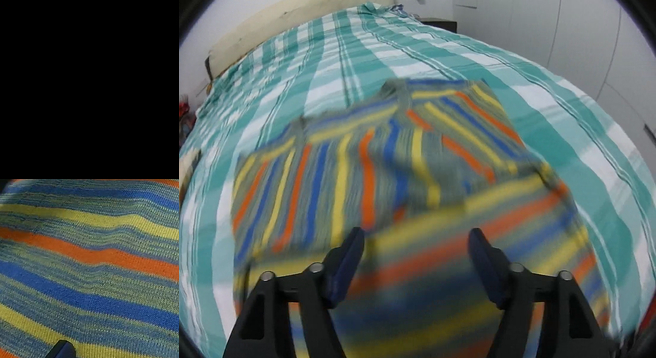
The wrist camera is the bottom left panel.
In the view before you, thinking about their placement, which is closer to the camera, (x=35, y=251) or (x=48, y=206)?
(x=35, y=251)

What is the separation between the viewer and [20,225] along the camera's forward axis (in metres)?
0.153

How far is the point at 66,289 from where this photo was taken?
0.367 ft

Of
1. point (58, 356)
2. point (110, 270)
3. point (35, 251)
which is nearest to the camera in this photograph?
point (58, 356)

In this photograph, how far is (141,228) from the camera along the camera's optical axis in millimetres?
118

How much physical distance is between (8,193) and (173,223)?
0.167 metres

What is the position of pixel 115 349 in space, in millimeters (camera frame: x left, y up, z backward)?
(-10, -35, -86)

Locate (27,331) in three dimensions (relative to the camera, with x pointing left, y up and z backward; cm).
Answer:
(3.5, -3.2, -10.6)

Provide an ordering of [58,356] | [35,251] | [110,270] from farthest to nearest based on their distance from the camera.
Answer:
[35,251] > [110,270] > [58,356]

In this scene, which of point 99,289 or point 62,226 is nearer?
point 99,289

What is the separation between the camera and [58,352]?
0.088m

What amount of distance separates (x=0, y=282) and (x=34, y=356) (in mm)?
53

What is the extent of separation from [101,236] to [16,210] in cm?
9.1

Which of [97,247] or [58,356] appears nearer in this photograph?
[58,356]

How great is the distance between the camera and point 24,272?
125mm

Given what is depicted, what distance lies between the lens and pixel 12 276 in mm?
126

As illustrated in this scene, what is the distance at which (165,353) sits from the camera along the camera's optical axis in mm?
77

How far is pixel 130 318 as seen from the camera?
9.1 cm

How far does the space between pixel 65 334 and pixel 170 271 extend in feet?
0.202

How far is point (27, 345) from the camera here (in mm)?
102

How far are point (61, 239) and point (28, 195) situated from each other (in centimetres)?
7.8

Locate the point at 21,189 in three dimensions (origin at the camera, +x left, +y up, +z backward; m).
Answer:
(0.073, 0.076, -0.191)
